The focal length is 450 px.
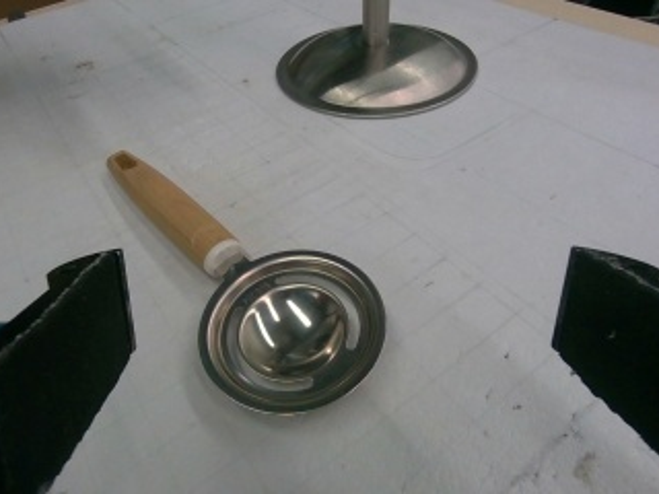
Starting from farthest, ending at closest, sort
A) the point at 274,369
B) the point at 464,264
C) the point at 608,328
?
the point at 464,264 → the point at 274,369 → the point at 608,328

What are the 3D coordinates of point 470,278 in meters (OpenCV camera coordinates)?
(0.061, 0.014, 0.199)

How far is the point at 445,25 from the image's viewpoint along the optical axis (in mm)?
379

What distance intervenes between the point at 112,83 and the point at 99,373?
0.341m

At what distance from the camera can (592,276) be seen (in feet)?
0.279

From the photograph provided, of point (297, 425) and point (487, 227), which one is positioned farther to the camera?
point (487, 227)

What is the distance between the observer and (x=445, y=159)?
25.7 centimetres

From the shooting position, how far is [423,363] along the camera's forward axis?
0.563 feet

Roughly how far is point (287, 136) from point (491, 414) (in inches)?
7.62

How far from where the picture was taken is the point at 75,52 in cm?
39.1

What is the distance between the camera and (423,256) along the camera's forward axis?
0.683ft

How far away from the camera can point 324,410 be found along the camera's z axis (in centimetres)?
15.9

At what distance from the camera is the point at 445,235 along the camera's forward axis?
0.710 feet

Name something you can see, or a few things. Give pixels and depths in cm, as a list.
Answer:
- pale collar [225,256]: 19.5 cm
- bowl [291,332]: 17.7 cm

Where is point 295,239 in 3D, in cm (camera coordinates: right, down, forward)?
(-1.7, -0.4, 21.9)

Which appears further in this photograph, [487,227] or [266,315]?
[487,227]

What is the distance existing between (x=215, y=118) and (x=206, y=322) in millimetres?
171

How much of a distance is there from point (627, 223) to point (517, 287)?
0.068 m
